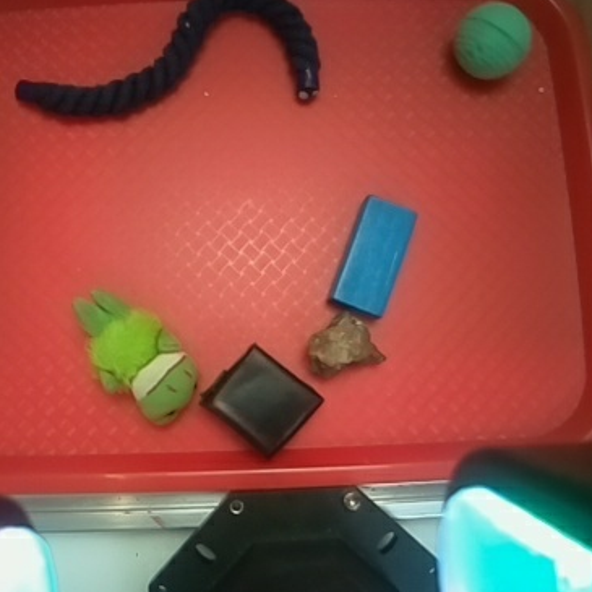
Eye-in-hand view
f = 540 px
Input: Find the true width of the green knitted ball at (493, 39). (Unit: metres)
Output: It measures about 0.042 metres.
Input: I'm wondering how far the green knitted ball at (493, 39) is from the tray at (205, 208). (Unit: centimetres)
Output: Straight line: 18.3 centimetres.
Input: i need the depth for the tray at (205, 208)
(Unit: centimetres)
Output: It's roughly 29.5 centimetres from the lens.
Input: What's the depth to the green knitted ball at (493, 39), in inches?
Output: Roughly 11.1 inches from the viewpoint.
